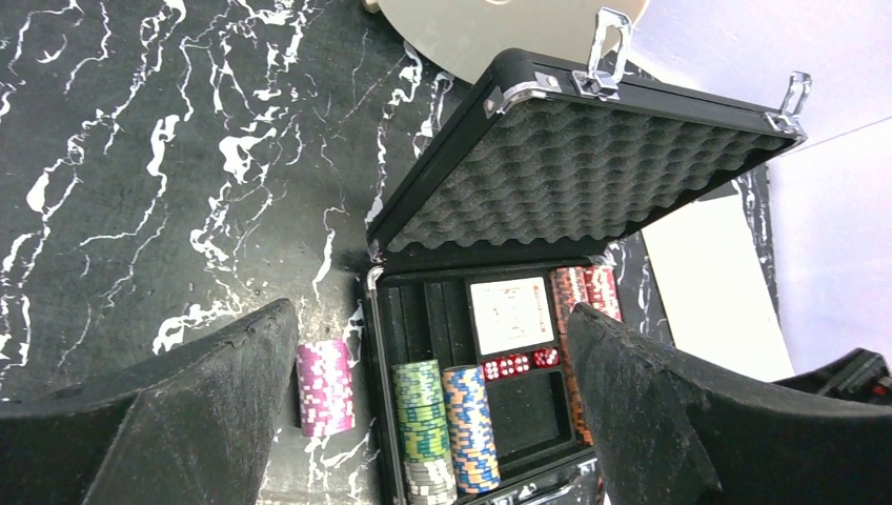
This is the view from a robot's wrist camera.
Distance from the fingertips to the case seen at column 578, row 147: 20.0 cm.
